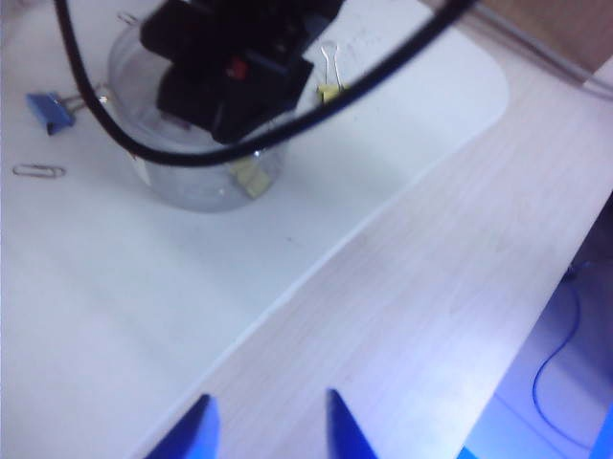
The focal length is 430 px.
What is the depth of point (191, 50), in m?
0.157
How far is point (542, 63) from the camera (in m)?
0.487
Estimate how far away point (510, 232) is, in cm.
38.3
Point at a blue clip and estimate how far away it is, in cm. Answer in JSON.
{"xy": [48, 107], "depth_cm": 26.6}
